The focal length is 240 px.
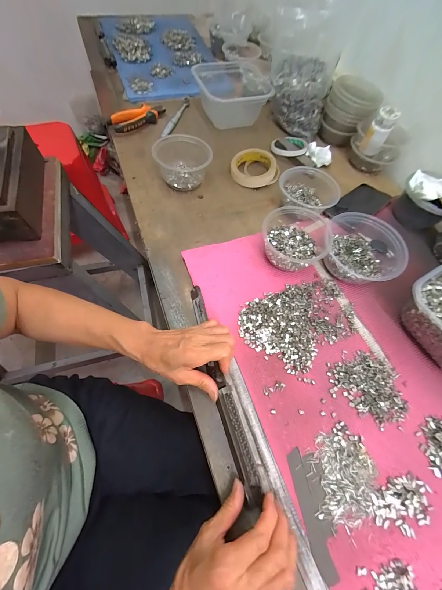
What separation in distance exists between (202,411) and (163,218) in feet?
1.154

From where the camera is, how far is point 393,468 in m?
0.307

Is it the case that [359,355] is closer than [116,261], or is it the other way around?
[359,355]

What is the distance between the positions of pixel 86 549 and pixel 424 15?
3.761ft

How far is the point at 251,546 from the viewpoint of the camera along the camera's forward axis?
224 mm

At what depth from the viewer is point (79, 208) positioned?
67.6 cm

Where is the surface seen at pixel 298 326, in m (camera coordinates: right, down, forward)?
(0.121, 0.048, 0.373)

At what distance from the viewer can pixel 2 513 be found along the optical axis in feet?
0.645

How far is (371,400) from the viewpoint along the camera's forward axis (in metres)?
0.337

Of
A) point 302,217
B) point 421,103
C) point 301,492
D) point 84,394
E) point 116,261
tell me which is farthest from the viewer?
point 116,261

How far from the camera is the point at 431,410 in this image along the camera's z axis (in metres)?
0.342

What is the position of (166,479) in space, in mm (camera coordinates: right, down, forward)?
(-89, 301, 390)

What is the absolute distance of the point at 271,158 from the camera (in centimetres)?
53.9

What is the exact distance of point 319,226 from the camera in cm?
48.6

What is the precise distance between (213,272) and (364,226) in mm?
309

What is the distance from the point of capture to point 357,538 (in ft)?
0.897

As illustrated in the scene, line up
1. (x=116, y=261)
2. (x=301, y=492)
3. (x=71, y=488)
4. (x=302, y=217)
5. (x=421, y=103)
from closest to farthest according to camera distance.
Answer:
1. (x=301, y=492)
2. (x=71, y=488)
3. (x=302, y=217)
4. (x=421, y=103)
5. (x=116, y=261)

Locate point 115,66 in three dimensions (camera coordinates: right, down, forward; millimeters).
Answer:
(-297, -645, 676)

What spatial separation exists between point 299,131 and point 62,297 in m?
0.664

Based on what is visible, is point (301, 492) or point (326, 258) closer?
point (301, 492)

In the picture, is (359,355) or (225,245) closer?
(359,355)

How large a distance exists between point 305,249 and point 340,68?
53.4cm

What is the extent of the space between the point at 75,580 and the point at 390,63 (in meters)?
1.148
